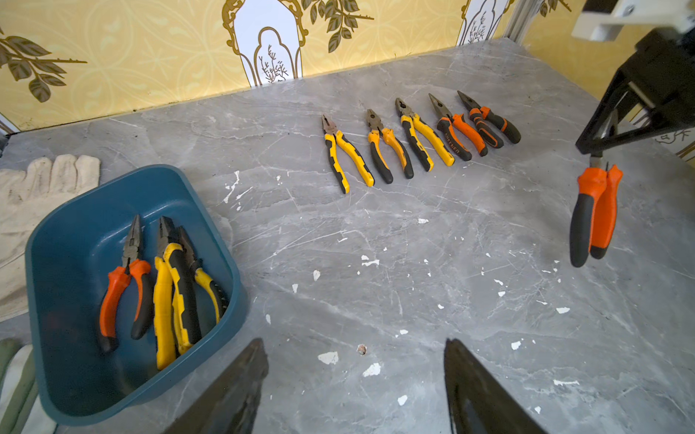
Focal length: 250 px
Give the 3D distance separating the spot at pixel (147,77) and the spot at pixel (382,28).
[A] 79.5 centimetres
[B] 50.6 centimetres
[B]

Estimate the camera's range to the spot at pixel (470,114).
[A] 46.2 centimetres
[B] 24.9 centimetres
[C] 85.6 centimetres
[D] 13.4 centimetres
[A]

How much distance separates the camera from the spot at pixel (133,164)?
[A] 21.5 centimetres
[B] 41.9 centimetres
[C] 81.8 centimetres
[B]

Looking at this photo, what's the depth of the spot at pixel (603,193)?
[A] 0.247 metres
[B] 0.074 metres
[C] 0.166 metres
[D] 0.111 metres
[A]

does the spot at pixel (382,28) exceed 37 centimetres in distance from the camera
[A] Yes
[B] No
[A]

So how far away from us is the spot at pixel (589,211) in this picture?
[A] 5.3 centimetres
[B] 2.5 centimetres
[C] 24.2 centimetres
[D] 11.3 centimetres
[C]

